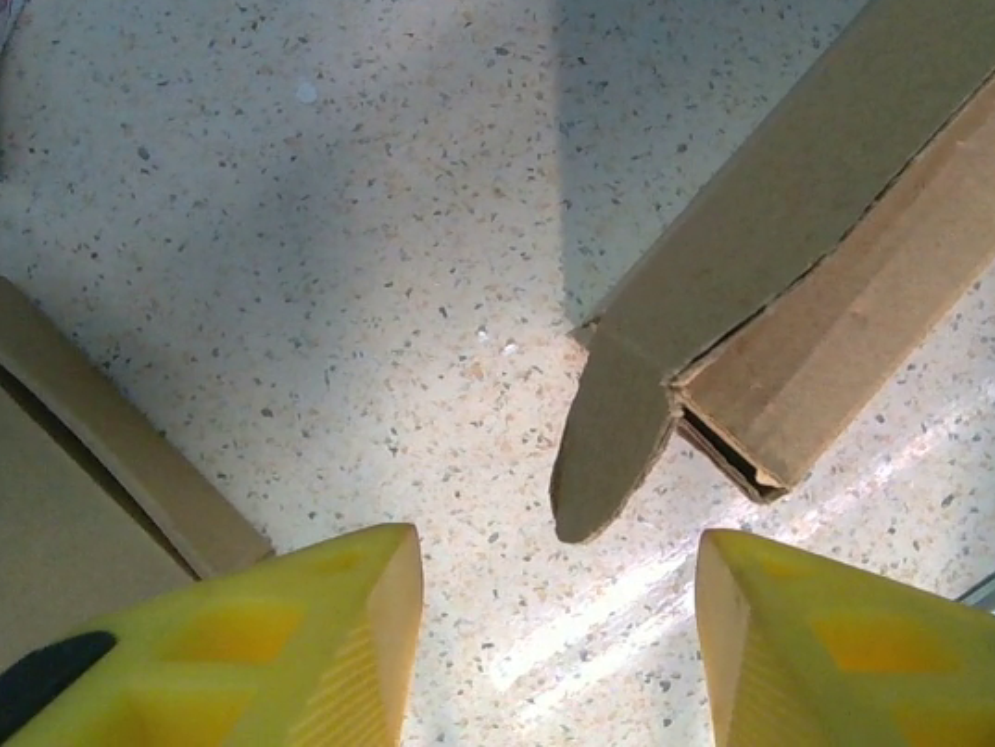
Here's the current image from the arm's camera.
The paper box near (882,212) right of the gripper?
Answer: yes
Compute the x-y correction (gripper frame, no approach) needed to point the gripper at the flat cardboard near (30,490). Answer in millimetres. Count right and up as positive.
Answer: [-161, -77]
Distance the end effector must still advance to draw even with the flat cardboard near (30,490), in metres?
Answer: 0.097
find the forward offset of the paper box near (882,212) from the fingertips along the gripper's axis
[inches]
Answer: 2.8
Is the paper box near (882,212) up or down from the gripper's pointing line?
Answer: up
